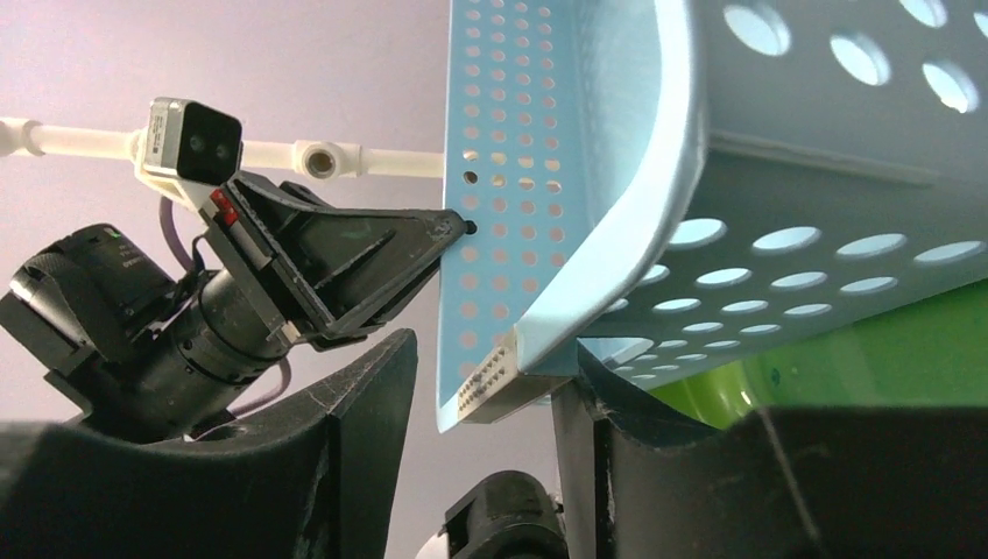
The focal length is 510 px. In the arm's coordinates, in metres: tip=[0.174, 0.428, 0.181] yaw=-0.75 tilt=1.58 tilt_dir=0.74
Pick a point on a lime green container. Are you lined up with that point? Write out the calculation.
Lime green container: pixel (907, 358)
Spot straight below the gripper: (652, 353)
Offset right in the picture ≈ -0.016 m, after correcting for the viewing angle (in raw pixels, the point is right of the landing spot)
Offset up in the picture ≈ 0.019 m
Picture right, in the arm's axes = (cos(yaw), sin(yaw)) = (cos(-0.75), sin(-0.75)) = (0.732, -0.682)
Picture up, in the arm's axes = (-sin(yaw), cos(yaw)) = (0.682, 0.732)
Move = offset right × picture right + offset up × picture up = -0.016 × (0.732, -0.682) + 0.019 × (0.682, 0.732) = (0.001, 0.025) m
New position = tip + move = (0.174, 0.428) + (0.001, 0.025) = (0.175, 0.453) m
Distance to move = √(0.001² + 0.025²) = 0.025 m
Lined up (within 0.02 m)? 0.025 ≥ 0.02, so no
